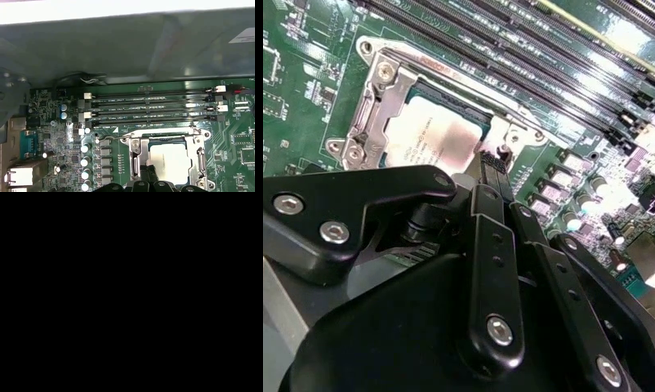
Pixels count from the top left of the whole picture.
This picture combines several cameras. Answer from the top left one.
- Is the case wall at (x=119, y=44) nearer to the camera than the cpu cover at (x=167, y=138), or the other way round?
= case wall
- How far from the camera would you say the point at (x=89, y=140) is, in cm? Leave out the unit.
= 18.1
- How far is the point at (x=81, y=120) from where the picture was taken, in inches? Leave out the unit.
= 7.0
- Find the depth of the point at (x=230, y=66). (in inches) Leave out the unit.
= 5.5
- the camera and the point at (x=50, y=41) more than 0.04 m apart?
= yes
